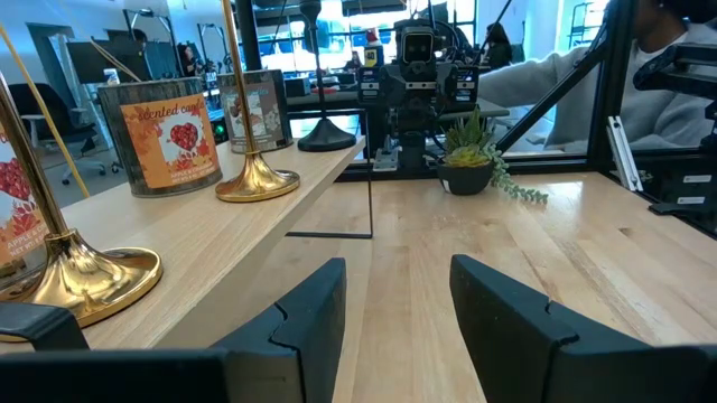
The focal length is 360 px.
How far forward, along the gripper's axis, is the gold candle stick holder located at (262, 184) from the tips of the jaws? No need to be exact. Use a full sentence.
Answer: Depth-wise, along the approach, the gold candle stick holder located at (262, 184) lies in front of the fingers by 7 in.
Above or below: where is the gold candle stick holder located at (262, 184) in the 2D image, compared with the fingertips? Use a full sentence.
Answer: The gold candle stick holder located at (262, 184) appears above the fingertips in the 2D image.
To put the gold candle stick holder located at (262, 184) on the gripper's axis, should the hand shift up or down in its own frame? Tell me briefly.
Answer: The gripper should go down.
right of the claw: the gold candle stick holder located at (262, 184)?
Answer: no
